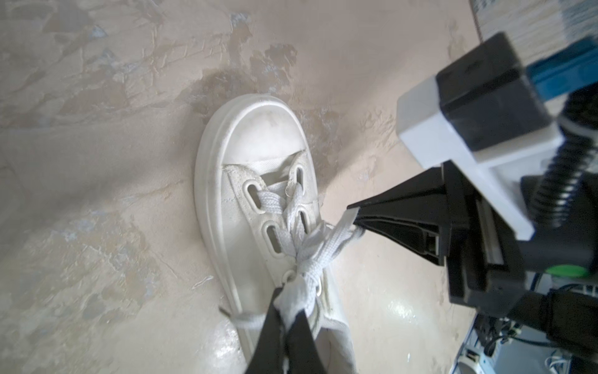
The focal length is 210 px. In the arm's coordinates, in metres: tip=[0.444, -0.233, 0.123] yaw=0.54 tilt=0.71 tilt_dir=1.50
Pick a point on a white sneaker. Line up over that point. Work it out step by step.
White sneaker: pixel (268, 238)
Where the gripper would land: (249, 268)
Error right in the image ~ 0.010 m
Error up in the image ~ 0.019 m
Image right, in the arm's axes = (cos(yaw), sin(yaw)) = (cos(0.54), sin(0.54)) = (0.858, 0.514)
Image up, in the arm's axes = (-sin(yaw), cos(yaw)) = (-0.514, 0.858)
Move = error right * image right + error up * image up = 0.010 * (0.858, 0.514) + 0.019 * (-0.514, 0.858) = (-0.001, 0.021) m
Goal = tip + move = (0.444, -0.233) + (-0.001, 0.021) = (0.443, -0.212) m
Distance to move = sqrt((-0.001)**2 + 0.021**2) = 0.021 m
Lined up to begin with (within 0.02 m)? 0.021 >= 0.02, so no
